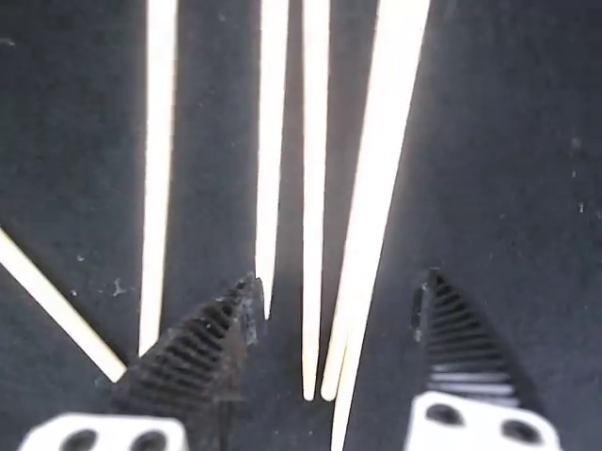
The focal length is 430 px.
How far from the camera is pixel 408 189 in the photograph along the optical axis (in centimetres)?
14.2

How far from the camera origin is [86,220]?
0.438 feet

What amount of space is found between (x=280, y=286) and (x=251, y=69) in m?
0.073

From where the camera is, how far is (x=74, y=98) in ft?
0.391

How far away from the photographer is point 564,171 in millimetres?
146

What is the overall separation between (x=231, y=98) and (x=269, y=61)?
15mm

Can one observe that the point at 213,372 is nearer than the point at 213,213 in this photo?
Yes

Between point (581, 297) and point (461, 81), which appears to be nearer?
point (461, 81)

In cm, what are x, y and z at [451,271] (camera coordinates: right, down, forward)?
(5.7, 1.9, 15.7)

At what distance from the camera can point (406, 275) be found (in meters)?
0.155

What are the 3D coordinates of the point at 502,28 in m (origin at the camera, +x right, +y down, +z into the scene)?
(0.060, -0.056, 0.125)

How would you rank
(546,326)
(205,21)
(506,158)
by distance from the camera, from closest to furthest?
(205,21), (506,158), (546,326)

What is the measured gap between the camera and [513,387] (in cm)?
8.2

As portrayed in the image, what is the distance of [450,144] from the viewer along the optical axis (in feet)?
0.450

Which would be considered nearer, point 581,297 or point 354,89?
point 354,89

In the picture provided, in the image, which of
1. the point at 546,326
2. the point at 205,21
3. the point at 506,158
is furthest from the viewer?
the point at 546,326

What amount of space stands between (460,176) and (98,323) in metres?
0.133

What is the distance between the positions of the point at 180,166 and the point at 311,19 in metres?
0.057

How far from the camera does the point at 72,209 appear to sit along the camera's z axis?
0.432 feet

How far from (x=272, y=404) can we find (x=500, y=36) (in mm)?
154

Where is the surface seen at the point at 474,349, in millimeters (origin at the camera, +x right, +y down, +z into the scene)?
(38, 28, 91)

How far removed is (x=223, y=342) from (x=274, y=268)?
0.163 feet

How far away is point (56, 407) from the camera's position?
160 millimetres
